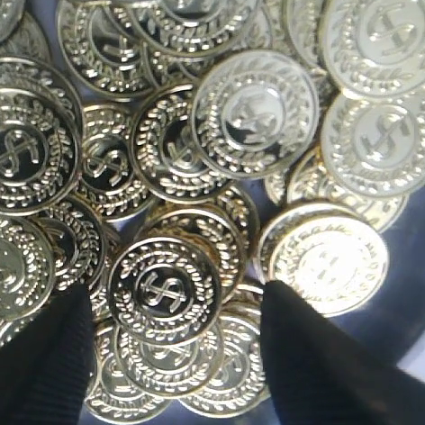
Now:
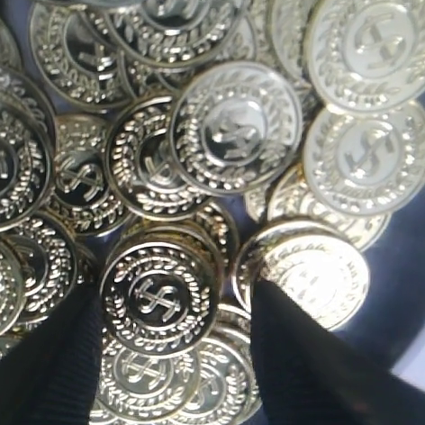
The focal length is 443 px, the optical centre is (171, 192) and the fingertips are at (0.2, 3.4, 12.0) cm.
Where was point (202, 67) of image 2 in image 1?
[221, 56]
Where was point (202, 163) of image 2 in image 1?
[222, 148]
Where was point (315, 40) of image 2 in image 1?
[329, 29]
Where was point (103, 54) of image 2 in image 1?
[127, 46]
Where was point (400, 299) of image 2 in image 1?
[419, 279]
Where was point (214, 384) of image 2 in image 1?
[238, 362]
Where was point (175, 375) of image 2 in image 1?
[199, 352]
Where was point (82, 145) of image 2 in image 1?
[107, 132]
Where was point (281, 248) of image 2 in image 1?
[301, 230]
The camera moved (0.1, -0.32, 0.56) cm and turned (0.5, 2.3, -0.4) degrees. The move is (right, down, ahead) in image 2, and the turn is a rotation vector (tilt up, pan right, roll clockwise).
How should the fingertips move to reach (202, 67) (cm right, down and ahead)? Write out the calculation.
Same point in image 1: (221, 56)
Lens distortion: small
With the camera's turn undone = (221, 56) rotated by (-0.5, -2.3, 0.4) degrees = (204, 61)
Parallax in y = 61 − 67 = -6 px, too small to triangulate
Depth by eye ≈ 10.7 cm
Right of the camera = (x − centre x) × depth / focal length = (202 − 171) × 10.7 / 443 = 0.7 cm
Down from the camera = (y − centre y) × depth / focal length = (67 − 192) × 10.7 / 443 = -3.0 cm
From the fingertips = (right, down, depth) − fingertips = (0.7, -3.0, 10.7) − (0.2, 3.4, 12.0) = (0.5, -6.4, -1.3) cm
Would the fingertips close on that exact spot? no
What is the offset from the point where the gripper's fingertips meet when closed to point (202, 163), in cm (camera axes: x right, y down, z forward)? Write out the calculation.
Same point in image 1: (222, 148)
Lens distortion: small
With the camera's turn undone = (222, 148) rotated by (-0.5, -2.3, 0.4) degrees = (204, 152)
Parallax in y = 152 − 163 = -11 px
Pixels from centre = 152 − 192 = -40 px
Depth = (focal length × move down − pixels from centre × move ahead) / parallax = (443 × (-0.32) − (-40) × 0.56) / (-11) = (-141.76 − (-22.4)) / (-11) = -119.36 / (-11) = 10.9 cm
Right of the camera = (x − centre x) × depth / focal length = (202 − 171) × 10.9 / 443 = 0.8 cm
Down from the camera = (y − centre y) × depth / focal length = (163 − 192) × 10.9 / 443 = -0.7 cm
From the fingertips = (right, down, depth) − fingertips = (0.8, -0.7, 10.9) − (0.2, 3.4, 12.0) = (0.6, -4.1, -1.1) cm
Would the fingertips close on that exact spot? no
